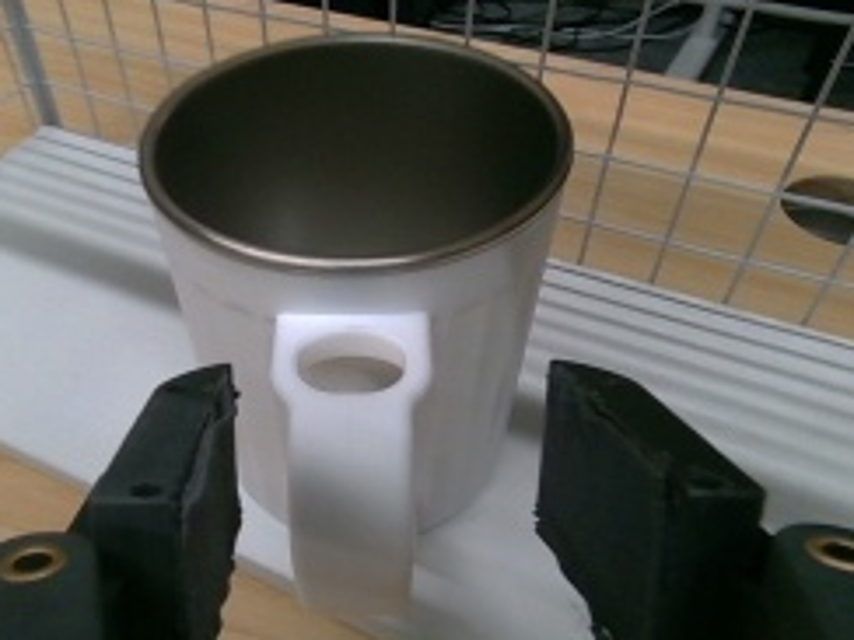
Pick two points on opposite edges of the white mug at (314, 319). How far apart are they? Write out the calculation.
Physical span ~ 12.7 cm
Edge pixels: (268, 510), (383, 38)
Span in the image = sqrt((383 - 268)**2 + (510 - 38)**2) = 486 px
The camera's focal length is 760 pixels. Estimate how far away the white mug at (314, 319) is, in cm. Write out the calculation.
Depth = focal length * physical span / span in the image = 760 * 12.7 / 486 = 19.9 cm
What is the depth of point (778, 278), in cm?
28.2
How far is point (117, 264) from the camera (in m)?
0.29
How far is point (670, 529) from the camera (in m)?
0.07
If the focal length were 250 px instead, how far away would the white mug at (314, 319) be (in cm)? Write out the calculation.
Depth = focal length * physical span / span in the image = 250 * 12.7 / 486 = 6.5 cm
